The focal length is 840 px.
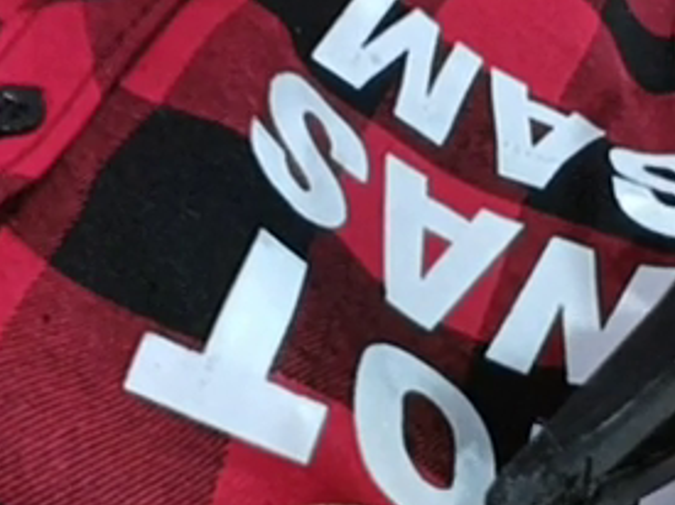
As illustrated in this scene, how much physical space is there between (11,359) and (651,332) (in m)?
0.090

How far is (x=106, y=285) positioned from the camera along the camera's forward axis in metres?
0.131

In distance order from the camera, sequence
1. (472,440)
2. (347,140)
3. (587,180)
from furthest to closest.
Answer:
(587,180) → (347,140) → (472,440)

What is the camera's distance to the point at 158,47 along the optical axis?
155 millimetres

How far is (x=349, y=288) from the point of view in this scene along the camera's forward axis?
151mm

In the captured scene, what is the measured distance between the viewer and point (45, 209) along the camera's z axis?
0.132 m

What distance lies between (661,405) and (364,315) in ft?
0.219

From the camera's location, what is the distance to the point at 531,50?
20.8 cm

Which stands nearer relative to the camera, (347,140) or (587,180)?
(347,140)

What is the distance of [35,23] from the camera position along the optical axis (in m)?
0.147

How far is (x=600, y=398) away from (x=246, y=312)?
65 mm

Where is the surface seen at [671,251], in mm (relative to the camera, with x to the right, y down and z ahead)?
(83, -1, 197)

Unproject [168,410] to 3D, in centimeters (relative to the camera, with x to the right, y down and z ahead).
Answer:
(-2.6, 2.4, 12.5)

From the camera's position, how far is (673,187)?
210mm

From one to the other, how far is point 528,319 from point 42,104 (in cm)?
10.4

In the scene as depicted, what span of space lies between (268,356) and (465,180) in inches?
2.62

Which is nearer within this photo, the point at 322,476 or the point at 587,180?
the point at 322,476

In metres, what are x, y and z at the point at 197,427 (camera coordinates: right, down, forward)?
(-0.022, 0.026, 0.126)

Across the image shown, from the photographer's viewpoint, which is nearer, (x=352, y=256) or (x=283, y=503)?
(x=283, y=503)

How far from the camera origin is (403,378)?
14.7cm

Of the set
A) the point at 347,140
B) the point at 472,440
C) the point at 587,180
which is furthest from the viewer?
the point at 587,180

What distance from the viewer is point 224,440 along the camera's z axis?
12.7 centimetres

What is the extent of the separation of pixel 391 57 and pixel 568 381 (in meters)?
0.081
